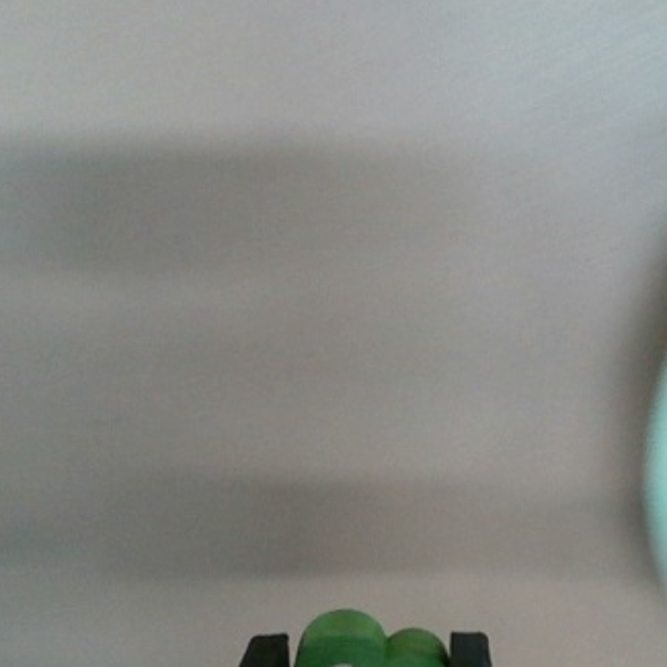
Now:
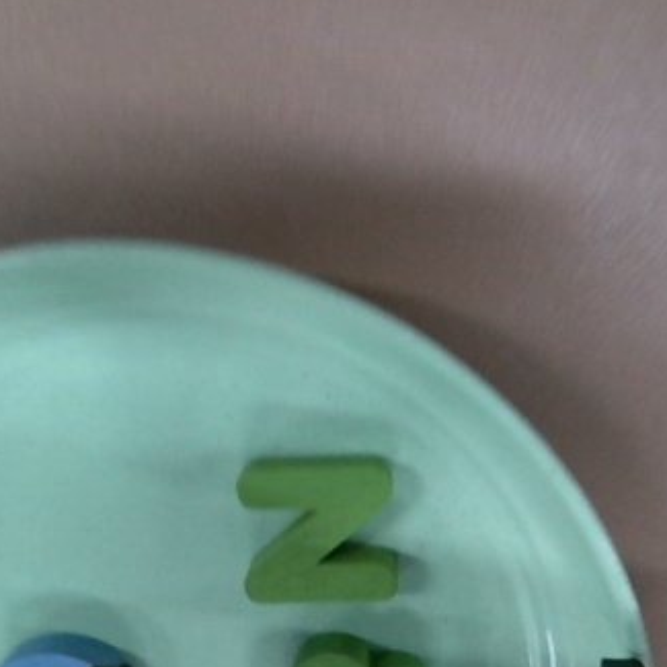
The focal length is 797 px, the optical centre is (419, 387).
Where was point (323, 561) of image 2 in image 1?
out of view
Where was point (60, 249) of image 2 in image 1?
out of view
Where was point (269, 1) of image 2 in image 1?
out of view
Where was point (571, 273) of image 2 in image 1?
out of view
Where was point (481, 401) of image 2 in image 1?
out of view
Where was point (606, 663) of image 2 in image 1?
on the gripper
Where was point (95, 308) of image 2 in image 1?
out of view
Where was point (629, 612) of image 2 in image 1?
out of view
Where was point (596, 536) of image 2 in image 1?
out of view
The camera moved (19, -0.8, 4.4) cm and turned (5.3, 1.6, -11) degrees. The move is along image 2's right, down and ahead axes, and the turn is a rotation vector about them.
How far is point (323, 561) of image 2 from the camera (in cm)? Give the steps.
Same point in image 1: out of view, so can't triangulate
Depth by eye ≈ 16.1 cm
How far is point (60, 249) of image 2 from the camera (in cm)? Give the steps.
Same point in image 1: out of view, so can't triangulate
Depth by eye ≈ 13.3 cm
